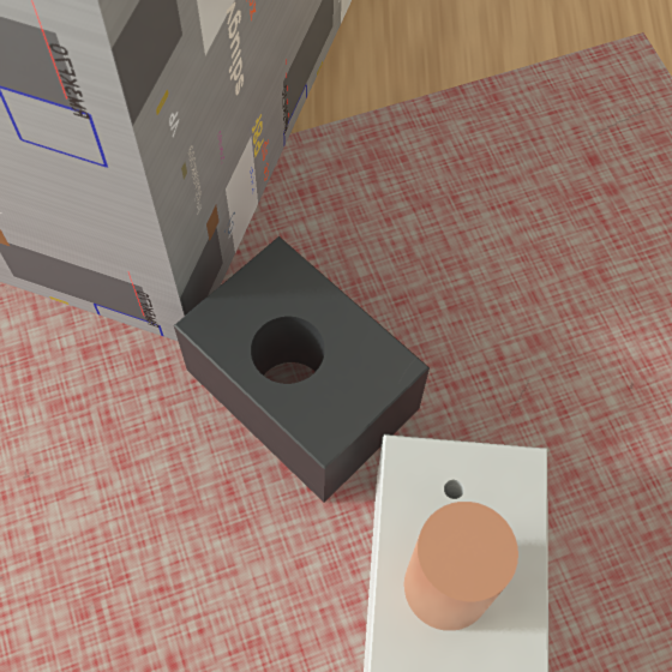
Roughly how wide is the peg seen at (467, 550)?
2.2 cm
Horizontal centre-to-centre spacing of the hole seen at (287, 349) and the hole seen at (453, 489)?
6.2 cm
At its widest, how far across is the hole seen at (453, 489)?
0.5 cm
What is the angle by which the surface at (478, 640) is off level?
0 deg
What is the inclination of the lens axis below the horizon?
65 deg
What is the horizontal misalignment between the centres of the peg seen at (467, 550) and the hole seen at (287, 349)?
8.0 cm
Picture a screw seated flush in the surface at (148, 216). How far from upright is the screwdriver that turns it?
90 deg
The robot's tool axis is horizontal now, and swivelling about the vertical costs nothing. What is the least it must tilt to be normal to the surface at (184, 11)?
0 deg
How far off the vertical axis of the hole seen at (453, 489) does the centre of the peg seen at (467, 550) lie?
2.6 cm
